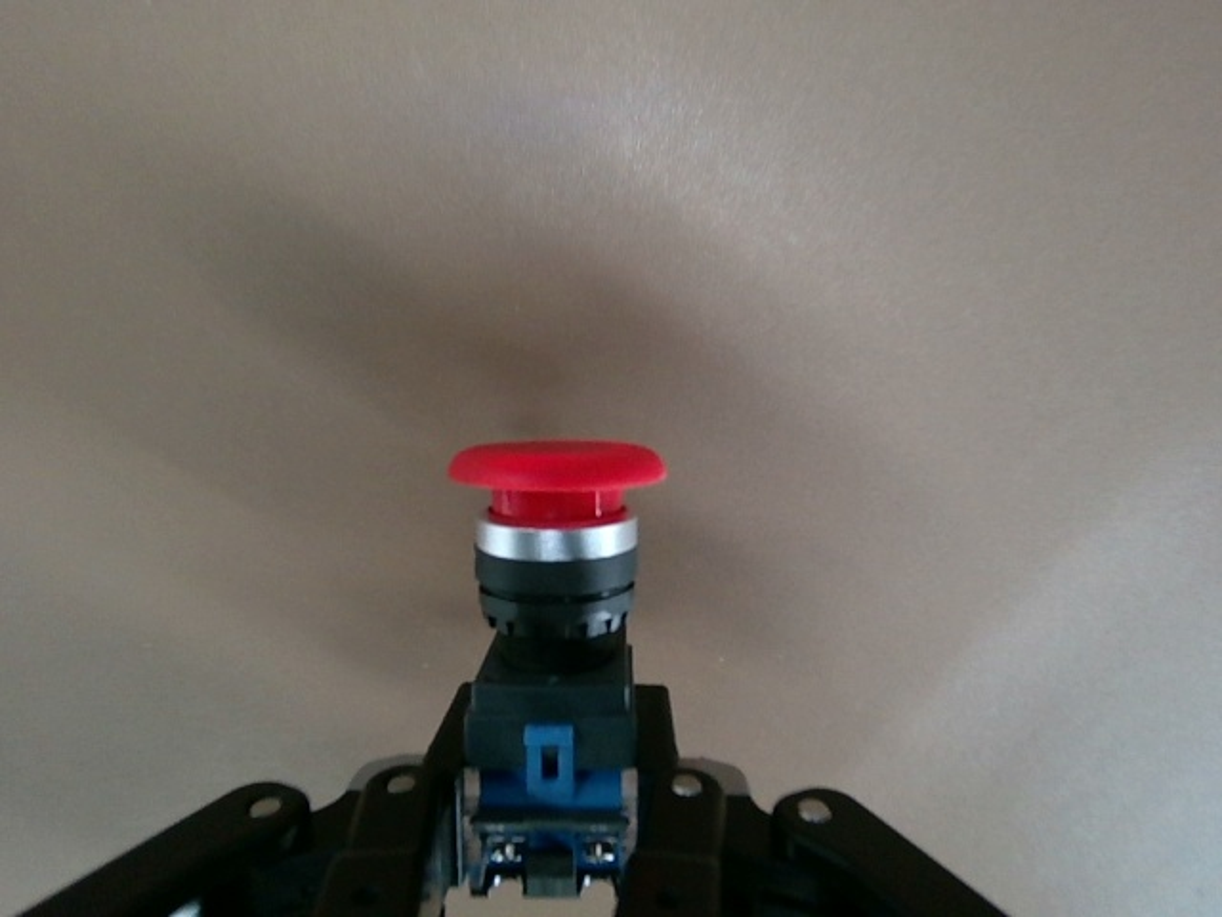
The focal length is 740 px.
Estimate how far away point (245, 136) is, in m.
0.182
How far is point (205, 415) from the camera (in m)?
0.203
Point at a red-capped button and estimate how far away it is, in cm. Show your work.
Pixel: (548, 482)
Edges: (459, 483), (657, 483)
Size in pixels = 657 - 459 = 198 px
Physical size: about 3.7 cm
Depth = focal length * physical size / size in pixels = 740 * 3.7 / 198 = 13.8 cm
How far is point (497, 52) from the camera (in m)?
0.176
